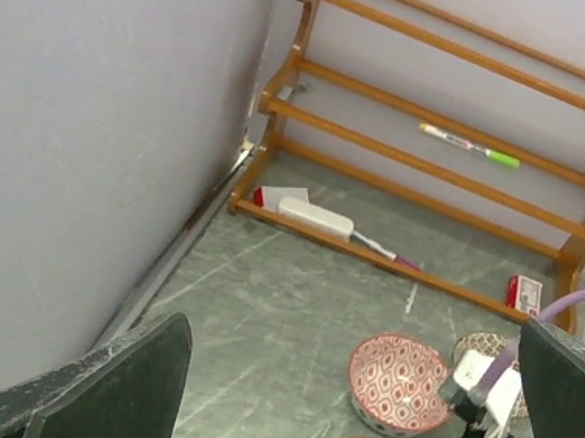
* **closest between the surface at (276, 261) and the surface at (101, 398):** surface at (101, 398)
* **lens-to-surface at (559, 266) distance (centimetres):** 88.9
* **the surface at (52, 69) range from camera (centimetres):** 39.6
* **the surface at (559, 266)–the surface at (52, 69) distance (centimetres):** 75.9
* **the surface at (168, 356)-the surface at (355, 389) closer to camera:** surface at (168, 356)
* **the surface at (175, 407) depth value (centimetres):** 14.3
